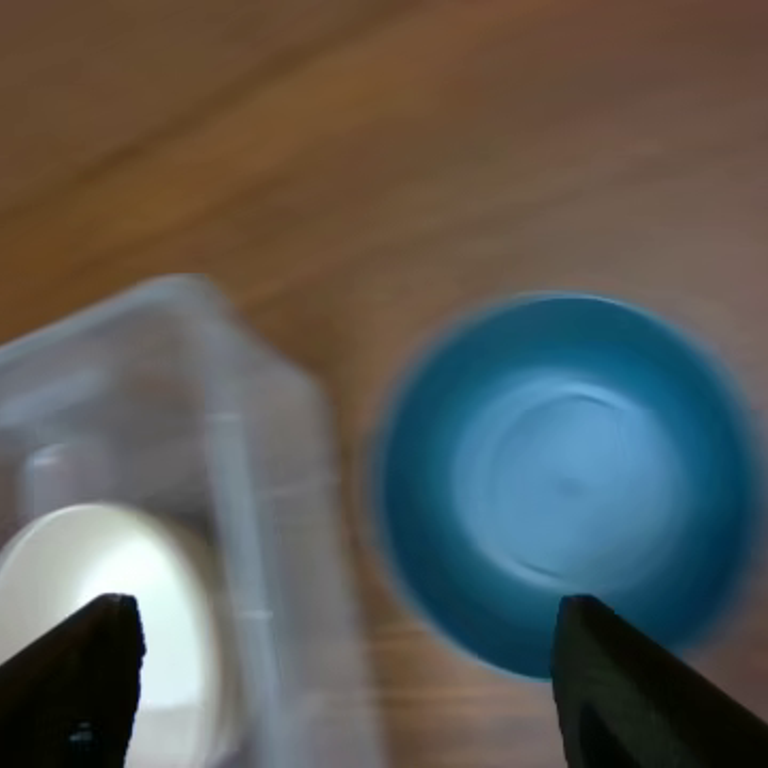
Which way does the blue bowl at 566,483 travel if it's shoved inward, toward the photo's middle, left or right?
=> Left
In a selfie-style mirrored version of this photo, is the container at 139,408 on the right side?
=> Yes
